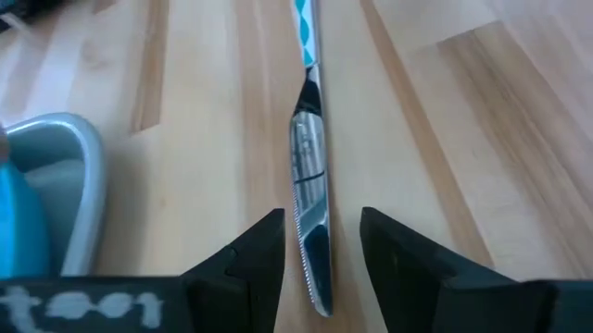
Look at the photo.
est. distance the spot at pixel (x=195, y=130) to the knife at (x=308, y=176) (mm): 83
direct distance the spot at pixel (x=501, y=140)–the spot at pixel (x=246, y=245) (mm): 101
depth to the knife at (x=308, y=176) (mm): 124
